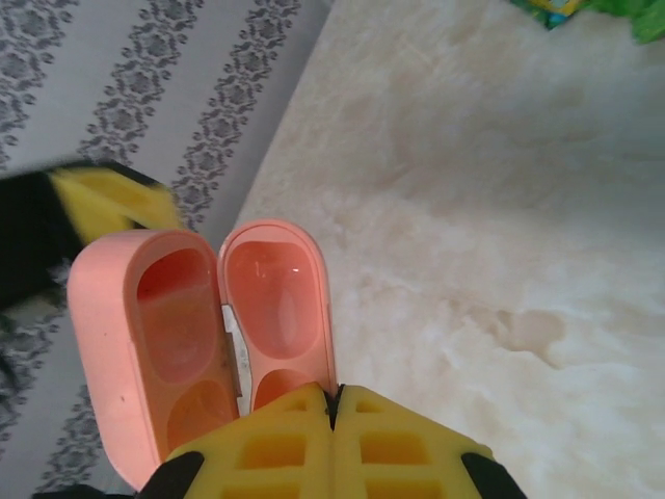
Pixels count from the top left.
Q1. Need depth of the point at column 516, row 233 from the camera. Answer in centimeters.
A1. 25

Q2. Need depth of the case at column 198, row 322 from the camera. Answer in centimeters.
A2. 8

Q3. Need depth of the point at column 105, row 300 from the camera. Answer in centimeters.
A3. 7

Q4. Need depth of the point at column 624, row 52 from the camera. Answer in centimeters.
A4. 23

